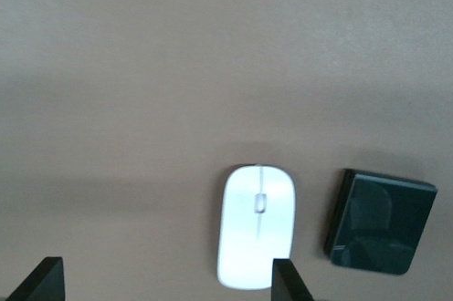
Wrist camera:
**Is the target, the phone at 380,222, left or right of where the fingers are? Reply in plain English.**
Right for the phone at 380,222.

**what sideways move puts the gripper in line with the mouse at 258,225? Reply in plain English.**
Around 0.063 metres right.

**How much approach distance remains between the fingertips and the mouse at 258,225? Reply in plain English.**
0.112 metres from the fingertips.

